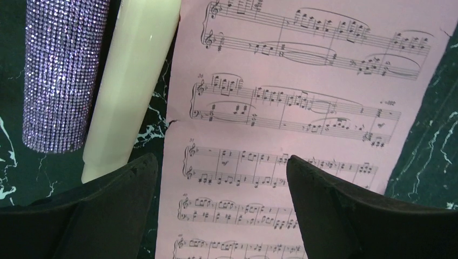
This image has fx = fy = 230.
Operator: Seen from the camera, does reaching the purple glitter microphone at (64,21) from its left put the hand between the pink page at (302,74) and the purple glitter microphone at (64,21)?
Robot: no
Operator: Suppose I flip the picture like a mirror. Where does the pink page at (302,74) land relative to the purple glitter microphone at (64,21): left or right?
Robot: left
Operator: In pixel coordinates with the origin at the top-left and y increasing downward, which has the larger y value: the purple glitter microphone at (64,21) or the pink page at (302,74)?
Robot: the pink page
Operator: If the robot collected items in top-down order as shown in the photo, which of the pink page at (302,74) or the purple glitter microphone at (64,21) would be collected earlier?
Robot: the purple glitter microphone
